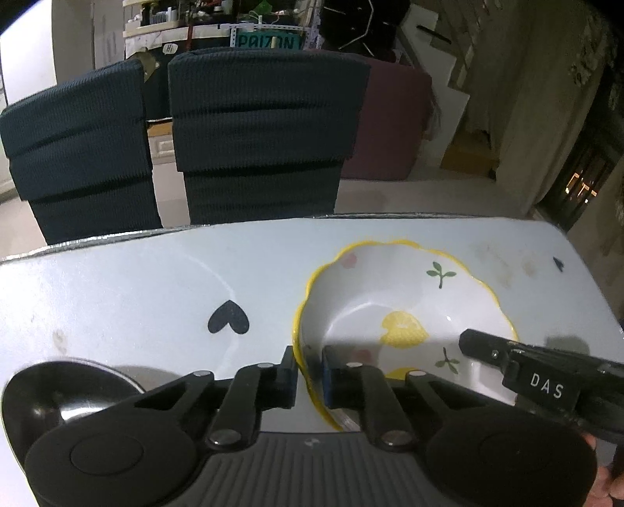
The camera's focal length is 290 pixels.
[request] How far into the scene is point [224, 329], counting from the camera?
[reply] approx. 18.6cm
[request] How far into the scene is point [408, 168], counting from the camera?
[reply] approx. 179.3cm
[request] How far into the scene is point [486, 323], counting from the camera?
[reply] approx. 17.7cm
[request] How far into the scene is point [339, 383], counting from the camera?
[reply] approx. 10.4cm
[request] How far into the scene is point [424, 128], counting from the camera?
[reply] approx. 171.9cm
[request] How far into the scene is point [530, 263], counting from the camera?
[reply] approx. 28.8cm
